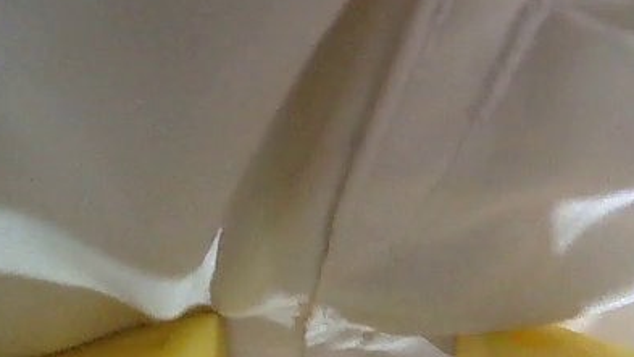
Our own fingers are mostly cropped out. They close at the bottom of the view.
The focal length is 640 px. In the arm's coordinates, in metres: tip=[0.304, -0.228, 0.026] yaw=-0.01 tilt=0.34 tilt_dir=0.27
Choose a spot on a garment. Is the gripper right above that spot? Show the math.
Garment: pixel (375, 34)
Spot straight below the gripper: (336, 340)
Offset right in the image ≈ 0.006 m
Offset up in the image ≈ 0.046 m
Image right, in the arm's axes = (cos(yaw), sin(yaw)) = (cos(-0.01), sin(-0.01)) = (1.000, -0.010)
Image up, in the arm's axes = (-sin(yaw), cos(yaw)) = (0.010, 1.000)
Move = offset right * image right + offset up * image up = 0.006 * (1.000, -0.010) + 0.046 * (0.010, 1.000) = (0.006, 0.046) m
Goal = tip + move = (0.304, -0.228) + (0.006, 0.046) = (0.310, -0.182) m
Distance to move = sqrt(0.006^2 + 0.046^2) = 0.046 m
Lined up (within 0.02 m)? 0.046 >= 0.02, so no
